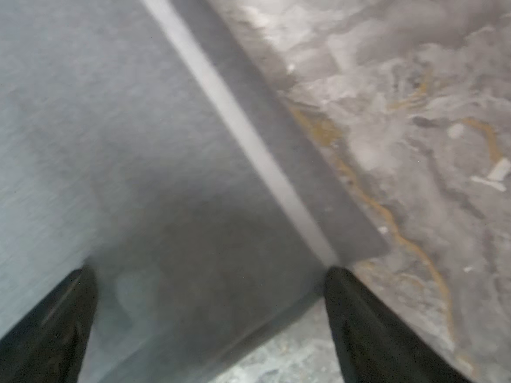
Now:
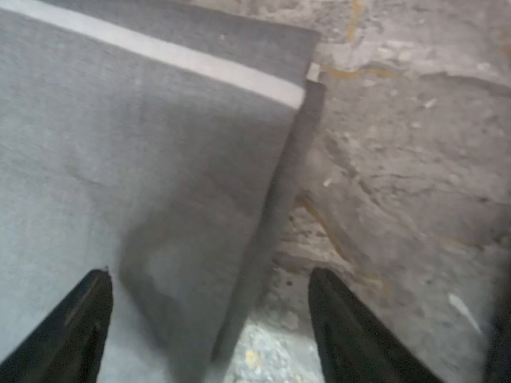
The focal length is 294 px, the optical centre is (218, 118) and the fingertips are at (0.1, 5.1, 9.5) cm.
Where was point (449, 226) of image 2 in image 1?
out of view
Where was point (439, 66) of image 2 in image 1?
out of view
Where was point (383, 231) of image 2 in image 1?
[494, 326]
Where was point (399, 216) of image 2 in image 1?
out of view
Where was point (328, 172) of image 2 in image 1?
[473, 260]
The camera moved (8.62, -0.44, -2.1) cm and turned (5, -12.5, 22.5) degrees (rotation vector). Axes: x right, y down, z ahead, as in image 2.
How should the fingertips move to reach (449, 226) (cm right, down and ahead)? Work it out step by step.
Match in image 1: out of view, so can't triangulate
Depth by eye ≈ 9.1 cm
Right of the camera ≈ 7.2 cm
Down from the camera ≈ 3.1 cm
Offset = (right, down, depth) − fingertips = (7.2, 3.1, 9.1) − (0.1, 5.1, 9.5) = (7.1, -2.0, -0.4) cm
If I closed now, would that point be between the fingertips? no
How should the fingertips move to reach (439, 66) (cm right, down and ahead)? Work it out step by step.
Match in image 1: out of view, so can't triangulate
Depth by eye ≈ 9.0 cm
Right of the camera = (x − centre x) × depth ÷ focal length = (439 − 218) × 9.0 ÷ 294 = 6.8 cm
Down from the camera = (y − centre y) × depth ÷ focal length = (66 − 118) × 9.0 ÷ 294 = -1.6 cm
Offset = (right, down, depth) − fingertips = (6.8, -1.6, 9.0) − (0.1, 5.1, 9.5) = (6.7, -6.7, -0.5) cm
If I closed now, would that point be between the fingertips? no
